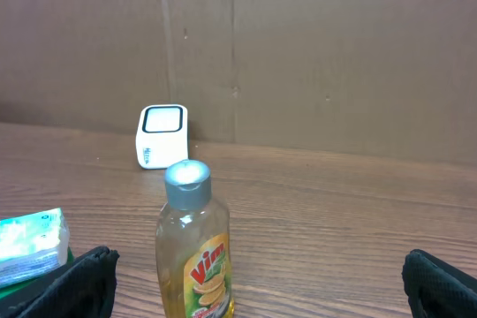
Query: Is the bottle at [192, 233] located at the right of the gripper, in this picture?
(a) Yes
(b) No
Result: b
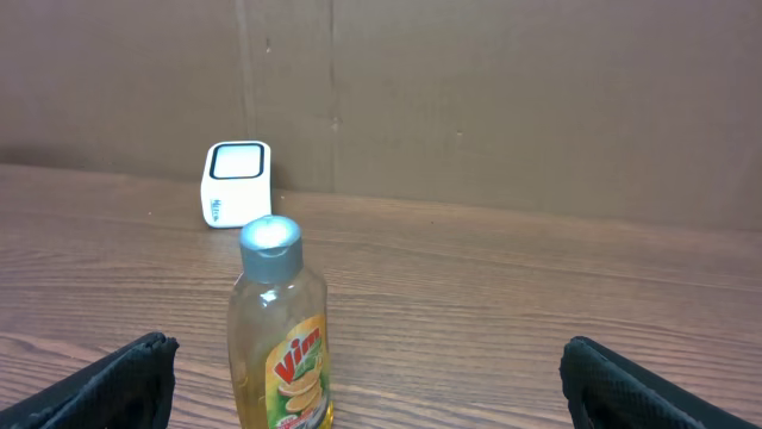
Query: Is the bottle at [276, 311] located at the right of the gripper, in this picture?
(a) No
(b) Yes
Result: a
